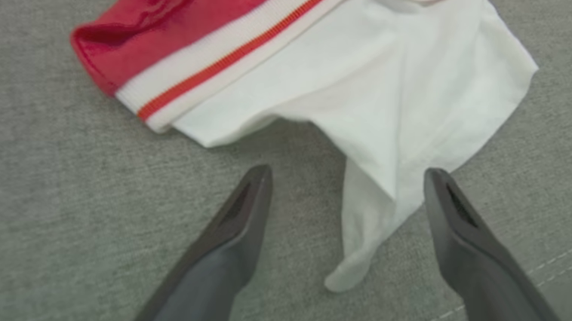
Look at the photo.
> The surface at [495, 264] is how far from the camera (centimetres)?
6.8
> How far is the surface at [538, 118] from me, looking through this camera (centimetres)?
14.6
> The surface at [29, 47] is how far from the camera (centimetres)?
12.3
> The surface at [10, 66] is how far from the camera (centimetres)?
12.0
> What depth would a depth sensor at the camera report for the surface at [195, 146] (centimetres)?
11.8
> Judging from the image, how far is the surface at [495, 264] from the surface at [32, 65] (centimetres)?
13.9
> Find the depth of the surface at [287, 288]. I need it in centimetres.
10.7
